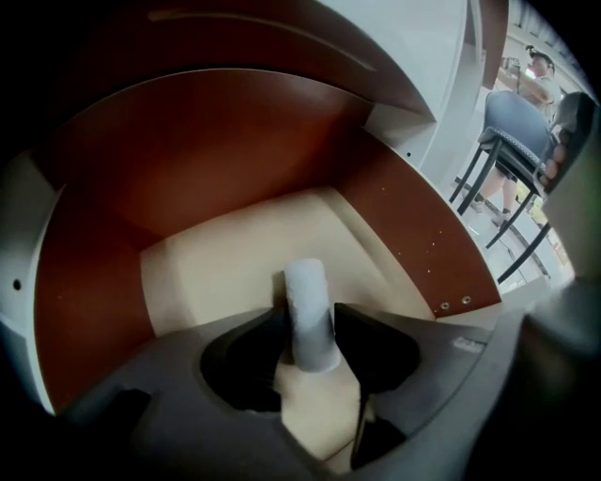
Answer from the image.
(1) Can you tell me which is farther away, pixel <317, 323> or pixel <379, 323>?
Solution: pixel <317, 323>
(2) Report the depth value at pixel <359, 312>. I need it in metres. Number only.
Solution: 0.079
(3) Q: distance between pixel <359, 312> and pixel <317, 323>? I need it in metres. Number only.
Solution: 0.036
